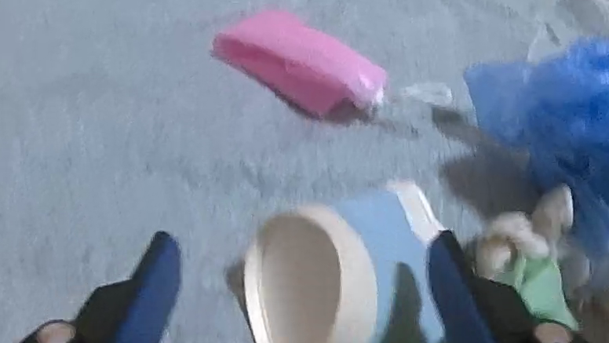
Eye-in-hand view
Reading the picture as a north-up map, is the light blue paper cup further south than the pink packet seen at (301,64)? Yes
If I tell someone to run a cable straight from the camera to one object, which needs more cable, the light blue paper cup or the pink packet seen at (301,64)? The pink packet
